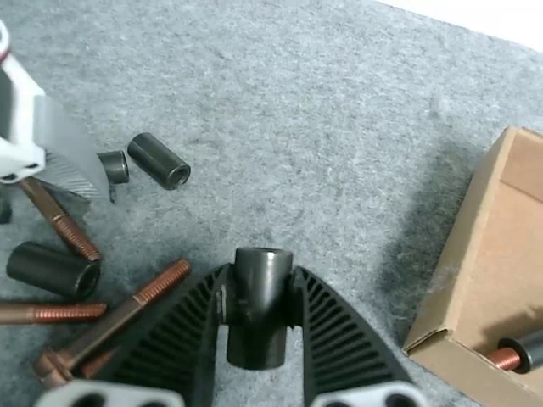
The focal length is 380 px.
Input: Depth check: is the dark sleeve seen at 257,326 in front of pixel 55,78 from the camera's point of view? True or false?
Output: true
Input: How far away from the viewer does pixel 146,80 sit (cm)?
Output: I'd say 25.4cm.
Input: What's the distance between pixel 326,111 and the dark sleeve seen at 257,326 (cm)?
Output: Just about 18.8cm.
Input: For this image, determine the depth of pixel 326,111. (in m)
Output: The depth is 0.267m.
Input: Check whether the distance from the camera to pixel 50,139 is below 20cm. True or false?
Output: true
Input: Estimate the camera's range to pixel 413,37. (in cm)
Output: About 34.6cm from the camera.
